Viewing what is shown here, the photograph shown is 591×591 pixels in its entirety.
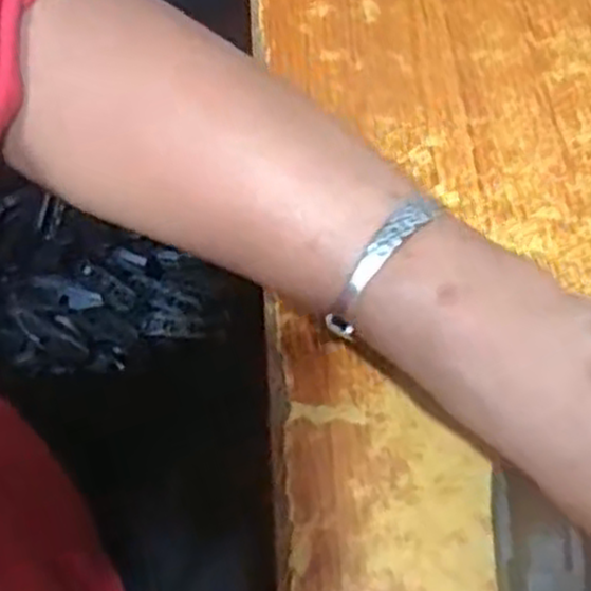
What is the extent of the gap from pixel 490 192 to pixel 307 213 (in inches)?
4.60

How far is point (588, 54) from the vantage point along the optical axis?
0.370m

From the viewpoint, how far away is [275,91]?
0.901 feet

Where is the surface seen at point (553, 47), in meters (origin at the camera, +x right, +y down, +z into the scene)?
(0.119, -0.115, 0.371)

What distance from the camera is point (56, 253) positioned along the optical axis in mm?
774

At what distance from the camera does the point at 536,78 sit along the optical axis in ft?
1.191

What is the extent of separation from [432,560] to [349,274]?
10.3cm

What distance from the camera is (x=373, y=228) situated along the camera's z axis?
253 mm

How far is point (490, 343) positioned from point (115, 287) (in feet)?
1.776

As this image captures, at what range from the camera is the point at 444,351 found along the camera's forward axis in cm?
24.8

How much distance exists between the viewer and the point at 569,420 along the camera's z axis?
0.242m

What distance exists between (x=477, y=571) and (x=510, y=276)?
10.2cm

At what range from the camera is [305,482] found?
0.294m

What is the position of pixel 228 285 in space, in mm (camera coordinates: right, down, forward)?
(-60, -11, 759)

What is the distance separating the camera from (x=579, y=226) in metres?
0.336

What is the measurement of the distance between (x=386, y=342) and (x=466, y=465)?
0.071 m

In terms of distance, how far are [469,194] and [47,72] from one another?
17.3 centimetres

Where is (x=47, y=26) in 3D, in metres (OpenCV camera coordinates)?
(-0.079, -0.086, 0.257)
